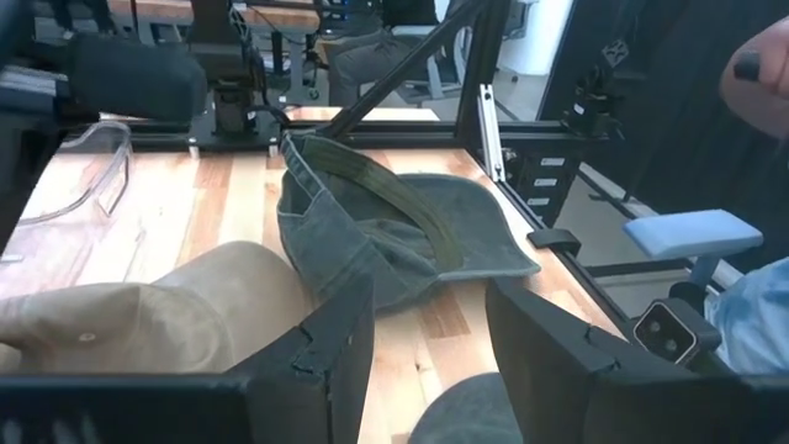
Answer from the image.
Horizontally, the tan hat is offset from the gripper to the left.
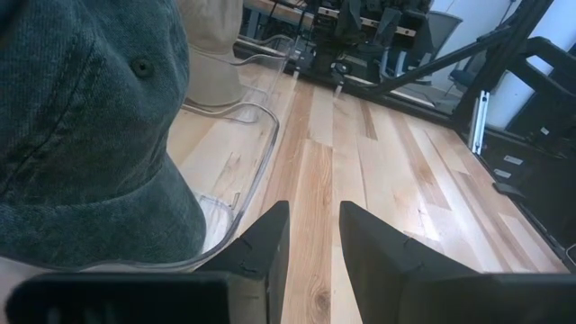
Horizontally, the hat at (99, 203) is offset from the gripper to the left.
